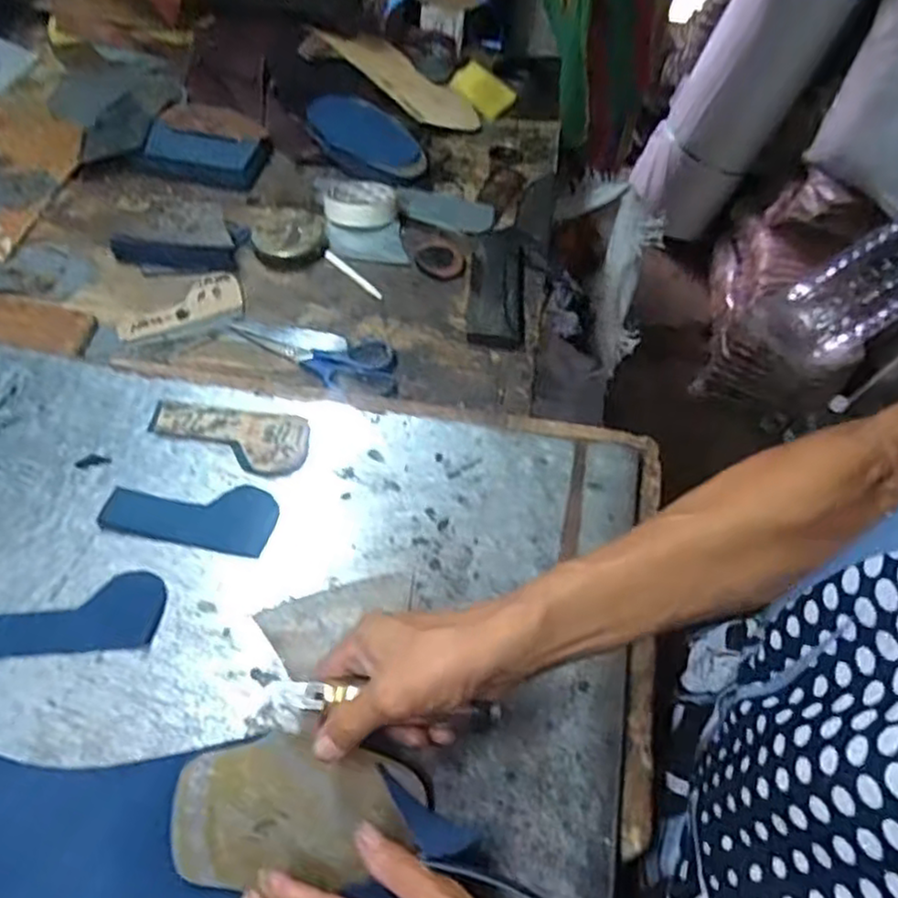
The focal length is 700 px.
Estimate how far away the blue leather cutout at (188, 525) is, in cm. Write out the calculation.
Edge pixels: (111, 494), (275, 527)
True size ~ 13.2 cm
Apparent size = sqrt((275 - 111)**2 + (527 - 494)**2) = 167 px
Depth = focal length * true size / apparent size = 700 * 13.2 / 167 = 55.3 cm
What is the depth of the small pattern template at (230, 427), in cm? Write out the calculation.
Edge pixels: (148, 429), (309, 449)
True size ~ 13.7 cm
Apparent size = sqrt((309 - 148)**2 + (449 - 429)**2) = 162 px
Depth = focal length * true size / apparent size = 700 * 13.7 / 162 = 59.2 cm
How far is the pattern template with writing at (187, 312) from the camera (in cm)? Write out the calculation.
Edge pixels: (117, 335), (241, 287)
True size ~ 13.6 cm
Apparent size = sqrt((241 - 117)**2 + (335 - 287)**2) = 133 px
Depth = focal length * true size / apparent size = 700 * 13.6 / 133 = 71.6 cm
